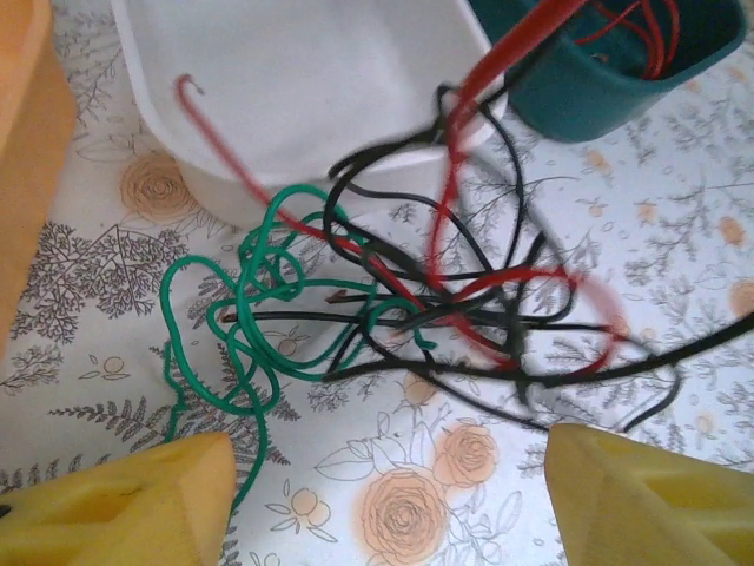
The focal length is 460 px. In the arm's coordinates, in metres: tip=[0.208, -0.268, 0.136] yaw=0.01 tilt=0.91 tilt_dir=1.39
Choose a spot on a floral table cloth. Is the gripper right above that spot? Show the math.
Floral table cloth: pixel (383, 472)
Spot straight below the gripper: (324, 476)
Offset right in the image ≈ 0.025 m
Offset up in the image ≈ 0.002 m
Image right, in the arm's axes = (cos(yaw), sin(yaw)) = (cos(0.01), sin(0.01)) = (1.000, 0.010)
Image up, in the arm's axes = (-sin(yaw), cos(yaw)) = (-0.010, 1.000)
Move = offset right × image right + offset up × image up = 0.025 × (1.000, 0.010) + 0.002 × (-0.010, 1.000) = (0.025, 0.002) m
Target = tip + move = (0.208, -0.268) + (0.025, 0.002) = (0.233, -0.266) m
Distance to move = √(0.025² + 0.002²) = 0.025 m
Lined up (within 0.02 m)? 0.025 ≥ 0.02, so no
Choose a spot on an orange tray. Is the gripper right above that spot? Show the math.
Orange tray: pixel (38, 105)
Spot straight below the gripper: (324, 476)
Offset right in the image ≈ -0.124 m
Offset up in the image ≈ 0.131 m
Image right, in the arm's axes = (cos(yaw), sin(yaw)) = (cos(0.01), sin(0.01)) = (1.000, 0.010)
Image up, in the arm's axes = (-sin(yaw), cos(yaw)) = (-0.010, 1.000)
Move = offset right × image right + offset up × image up = -0.124 × (1.000, 0.010) + 0.131 × (-0.010, 1.000) = (-0.125, 0.130) m
Target = tip + move = (0.208, -0.268) + (-0.125, 0.130) = (0.083, -0.138) m
Distance to move = √((-0.125)² + 0.130²) = 0.180 m
Lined up (within 0.02 m)? 0.180 ≥ 0.02, so no
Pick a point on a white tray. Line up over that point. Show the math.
White tray: pixel (308, 81)
Spot straight below the gripper: (324, 476)
Offset right in the image ≈ -0.021 m
Offset up in the image ≈ 0.215 m
Image right, in the arm's axes = (cos(yaw), sin(yaw)) = (cos(0.01), sin(0.01)) = (1.000, 0.010)
Image up, in the arm's axes = (-sin(yaw), cos(yaw)) = (-0.010, 1.000)
Move = offset right × image right + offset up × image up = -0.021 × (1.000, 0.010) + 0.215 × (-0.010, 1.000) = (-0.023, 0.215) m
Target = tip + move = (0.208, -0.268) + (-0.023, 0.215) = (0.185, -0.053) m
Distance to move = √((-0.023)² + 0.215²) = 0.216 m
Lined up already (within 0.02 m)? 0.216 ≥ 0.02, so no
